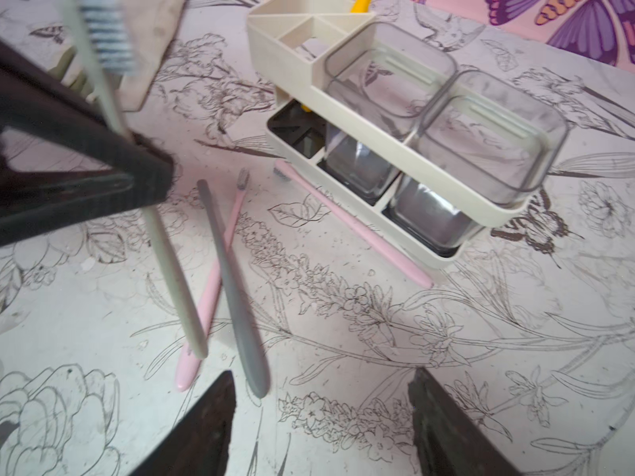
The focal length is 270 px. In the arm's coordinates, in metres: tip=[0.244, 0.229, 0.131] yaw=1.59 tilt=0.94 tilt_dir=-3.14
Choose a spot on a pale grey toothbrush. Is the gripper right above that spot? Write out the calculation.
Pale grey toothbrush: pixel (93, 18)
Where the gripper would land: (321, 385)
Offset right in the picture ≈ -0.073 m
Offset up in the picture ≈ 0.094 m
Picture right, in the arm's axes = (cos(yaw), sin(yaw)) = (cos(1.59), sin(1.59)) = (-0.019, 1.000)
Picture up, in the arm's axes = (-sin(yaw), cos(yaw)) = (-1.000, -0.019)
Move = offset right * picture right + offset up * picture up = -0.073 * (-0.019, 1.000) + 0.094 * (-1.000, -0.019) = (-0.093, -0.075) m
New position = tip + move = (0.244, 0.229) + (-0.093, -0.075) = (0.151, 0.154) m
Length of the move = sqrt((-0.093)^2 + (-0.075)^2) = 0.119 m
Lined up (within 0.02 m)? 0.119 >= 0.02, so no
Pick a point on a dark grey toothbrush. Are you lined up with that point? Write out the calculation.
Dark grey toothbrush: pixel (247, 334)
Where the gripper would land: (321, 385)
Offset right in the picture ≈ -0.057 m
Offset up in the picture ≈ 0.032 m
Picture right, in the arm's axes = (cos(yaw), sin(yaw)) = (cos(1.59), sin(1.59)) = (-0.019, 1.000)
Picture up, in the arm's axes = (-sin(yaw), cos(yaw)) = (-1.000, -0.019)
Move = offset right * picture right + offset up * picture up = -0.057 * (-0.019, 1.000) + 0.032 * (-1.000, -0.019) = (-0.031, -0.058) m
New position = tip + move = (0.244, 0.229) + (-0.031, -0.058) = (0.213, 0.171) m
Length of the move = sqrt((-0.031)^2 + (-0.058)^2) = 0.066 m
Lined up (within 0.02 m)? 0.066 >= 0.02, so no
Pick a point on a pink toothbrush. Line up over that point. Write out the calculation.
Pink toothbrush: pixel (405, 265)
Where the gripper would land: (321, 385)
Offset right in the picture ≈ 0.074 m
Offset up in the picture ≈ 0.088 m
Picture right, in the arm's axes = (cos(yaw), sin(yaw)) = (cos(1.59), sin(1.59)) = (-0.019, 1.000)
Picture up, in the arm's axes = (-sin(yaw), cos(yaw)) = (-1.000, -0.019)
Move = offset right * picture right + offset up * picture up = 0.074 * (-0.019, 1.000) + 0.088 * (-1.000, -0.019) = (-0.089, 0.072) m
New position = tip + move = (0.244, 0.229) + (-0.089, 0.072) = (0.155, 0.301) m
Length of the move = sqrt((-0.089)^2 + 0.072^2) = 0.114 m
Lined up already (within 0.02 m)? 0.114 >= 0.02, so no
